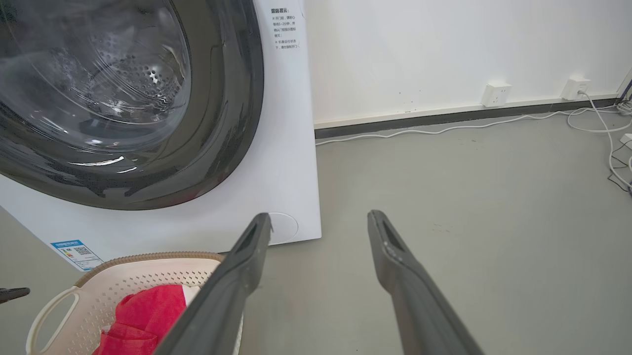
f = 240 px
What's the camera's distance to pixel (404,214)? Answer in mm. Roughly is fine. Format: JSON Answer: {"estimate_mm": 700}
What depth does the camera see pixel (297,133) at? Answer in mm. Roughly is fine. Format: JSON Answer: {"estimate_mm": 417}
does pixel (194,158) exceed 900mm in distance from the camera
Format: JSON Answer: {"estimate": false}
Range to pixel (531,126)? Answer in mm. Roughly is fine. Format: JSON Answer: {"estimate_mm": 1039}
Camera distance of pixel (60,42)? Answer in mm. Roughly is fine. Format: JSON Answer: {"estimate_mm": 314}
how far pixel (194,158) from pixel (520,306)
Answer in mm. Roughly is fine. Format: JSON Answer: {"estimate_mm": 689}
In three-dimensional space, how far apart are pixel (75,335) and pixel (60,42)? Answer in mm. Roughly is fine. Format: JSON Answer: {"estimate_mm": 467}
